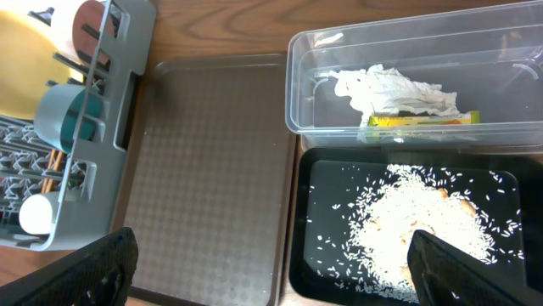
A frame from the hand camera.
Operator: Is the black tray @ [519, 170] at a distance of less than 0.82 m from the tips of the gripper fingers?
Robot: Yep
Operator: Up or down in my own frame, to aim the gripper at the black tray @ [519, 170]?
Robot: Down
